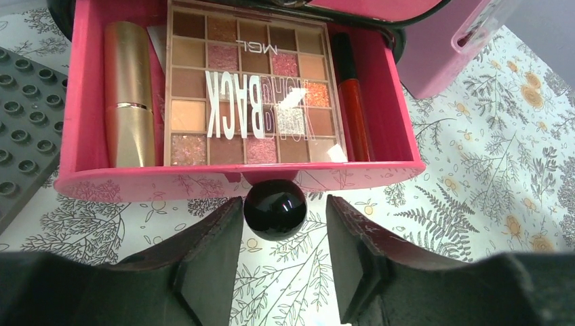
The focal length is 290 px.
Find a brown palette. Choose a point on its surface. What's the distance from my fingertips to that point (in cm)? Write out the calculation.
Where the fingertips would meet: pixel (284, 203), depth ≈ 14.9 cm
Brown palette: pixel (260, 59), depth ≈ 17.6 cm
Ahead = object depth - fingertip depth = 17.6 - 14.9 = 2.7 cm
Right of the fingertips ≈ -1.5 cm
Down from the fingertips ≈ -8.3 cm
Total distance = sqrt(ahead^2 + right^2 + down^2) = sqrt(2.7^2 + (-1.5)^2 + (-8.3)^2) = 8.9 cm
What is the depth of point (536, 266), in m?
0.03
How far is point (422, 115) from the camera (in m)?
0.33
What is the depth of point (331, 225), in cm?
12.1
